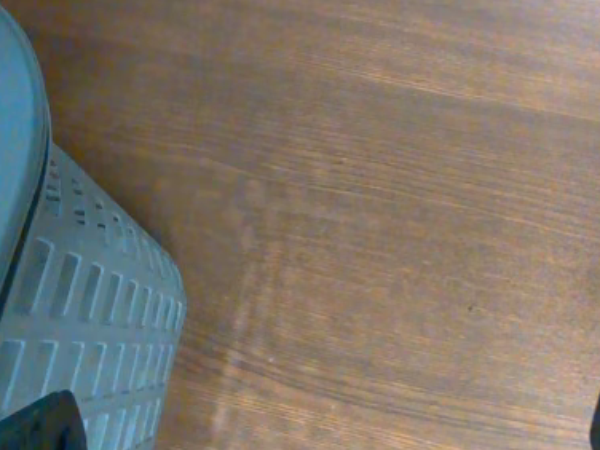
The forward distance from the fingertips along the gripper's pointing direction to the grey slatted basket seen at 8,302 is 58 millimetres.
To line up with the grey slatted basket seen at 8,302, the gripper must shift left.
